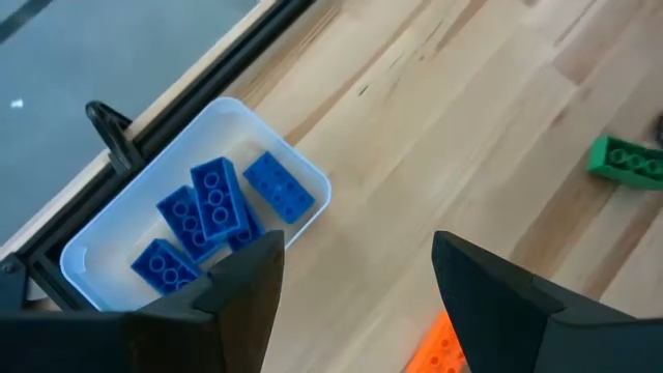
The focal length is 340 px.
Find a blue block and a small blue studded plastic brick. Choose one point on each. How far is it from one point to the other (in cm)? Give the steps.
Blue block: pixel (288, 198), depth ≈ 30.4 cm
Small blue studded plastic brick: pixel (162, 265), depth ≈ 29.5 cm
Gap in the image plane ≈ 12.6 cm
Depth gap = 30.4 − 29.5 = 0.9 cm
Straight-line distance = √(gap in the image plane² + depth gap²) = √(12.6² + 0.9²) = 12.6 cm
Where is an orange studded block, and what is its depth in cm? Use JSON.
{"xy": [438, 357], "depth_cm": 29.6}
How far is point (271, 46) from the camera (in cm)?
35.7
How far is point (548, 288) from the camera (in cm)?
6.9
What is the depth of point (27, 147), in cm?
123.5
